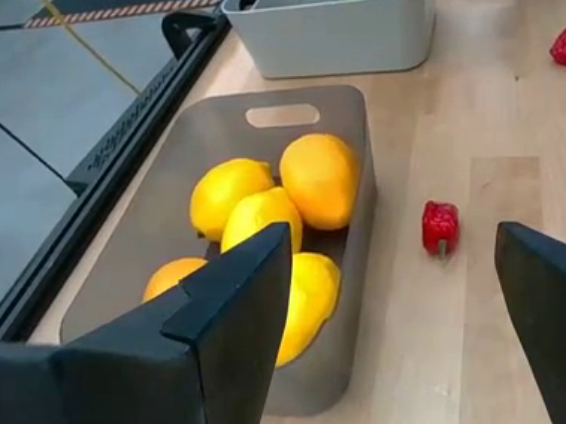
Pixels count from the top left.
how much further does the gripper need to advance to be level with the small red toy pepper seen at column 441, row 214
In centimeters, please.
18.1

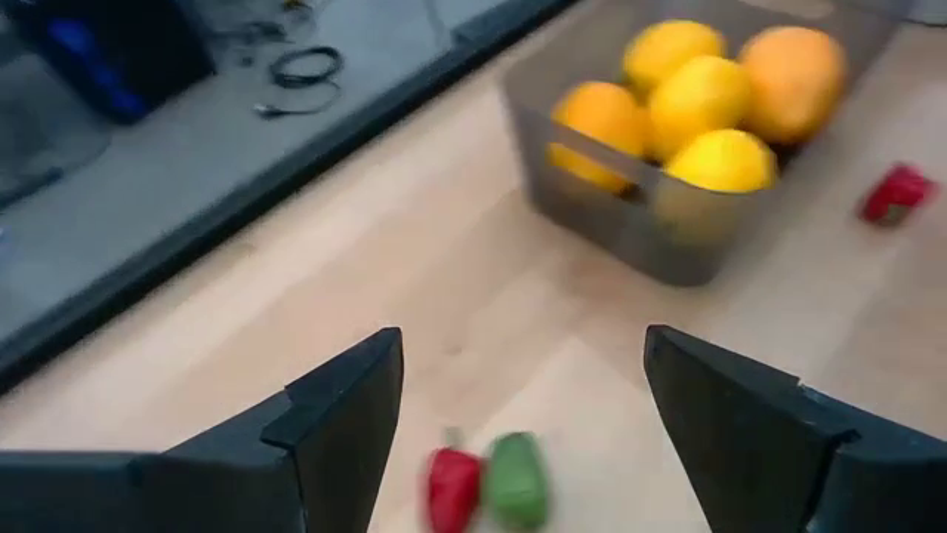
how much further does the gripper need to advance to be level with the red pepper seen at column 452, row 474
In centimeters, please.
5.7

